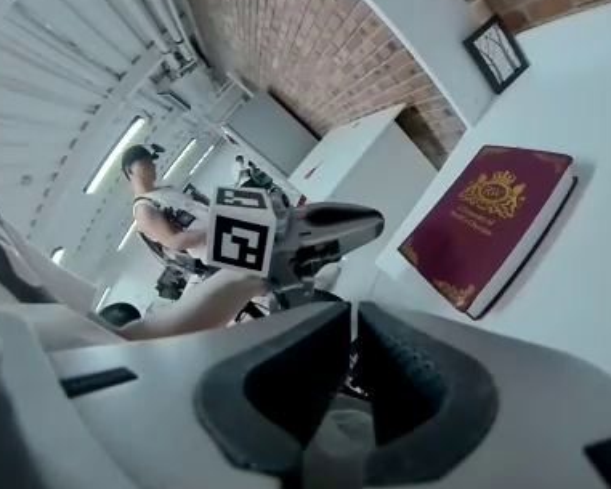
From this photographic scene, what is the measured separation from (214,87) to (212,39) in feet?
4.622

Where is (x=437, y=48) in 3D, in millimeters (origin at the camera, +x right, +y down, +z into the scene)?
(246, -378, 326)

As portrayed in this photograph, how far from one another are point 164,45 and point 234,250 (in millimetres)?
2700

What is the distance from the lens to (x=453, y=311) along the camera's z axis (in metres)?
0.271

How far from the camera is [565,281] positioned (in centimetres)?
16.3

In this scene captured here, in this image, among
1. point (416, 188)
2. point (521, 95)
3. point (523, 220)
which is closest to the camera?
point (523, 220)

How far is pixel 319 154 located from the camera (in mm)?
1601

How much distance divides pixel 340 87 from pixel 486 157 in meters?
1.225

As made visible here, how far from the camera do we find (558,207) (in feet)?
0.625

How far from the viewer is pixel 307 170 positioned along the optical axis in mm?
1624

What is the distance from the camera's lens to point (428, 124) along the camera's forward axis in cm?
93.5

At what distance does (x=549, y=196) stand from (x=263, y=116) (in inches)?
96.78

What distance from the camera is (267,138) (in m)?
2.261

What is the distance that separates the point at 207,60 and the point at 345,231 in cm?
380.7

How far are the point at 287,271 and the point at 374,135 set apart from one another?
36.20 inches

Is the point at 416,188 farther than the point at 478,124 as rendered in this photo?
Yes

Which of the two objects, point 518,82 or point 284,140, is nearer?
point 518,82

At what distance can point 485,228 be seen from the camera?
0.769 feet

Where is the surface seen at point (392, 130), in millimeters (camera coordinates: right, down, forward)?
(372, -497, 936)

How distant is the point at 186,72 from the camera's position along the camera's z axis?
250.3 cm

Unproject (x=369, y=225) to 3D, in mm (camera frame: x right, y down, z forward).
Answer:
(69, -20, 258)

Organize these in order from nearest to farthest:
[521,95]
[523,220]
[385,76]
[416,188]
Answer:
[523,220]
[521,95]
[385,76]
[416,188]

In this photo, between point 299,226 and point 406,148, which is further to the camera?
point 406,148
